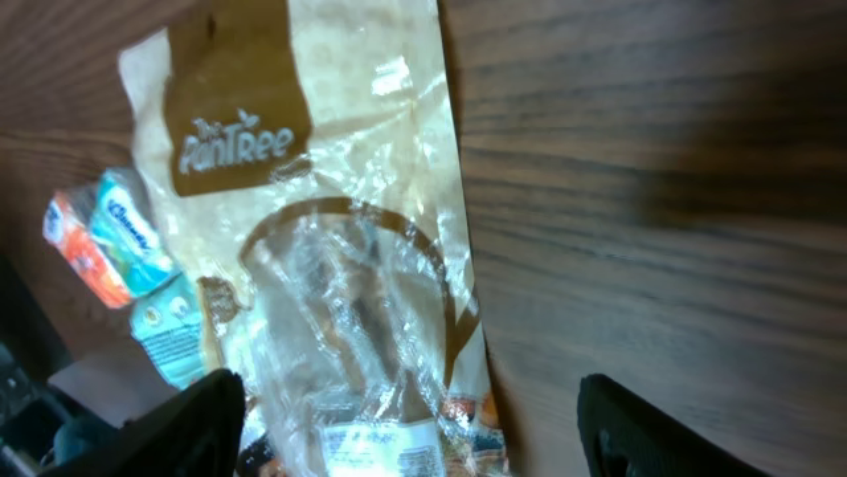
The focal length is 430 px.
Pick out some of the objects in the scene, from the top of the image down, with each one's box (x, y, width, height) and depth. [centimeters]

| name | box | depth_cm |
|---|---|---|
| beige plastic snack bag | [119, 0, 389, 476] | 13.6 |
| small blue candy packet | [89, 168, 88, 130] | 20.8 |
| small blue candy packet | [131, 274, 74, 116] | 23.8 |

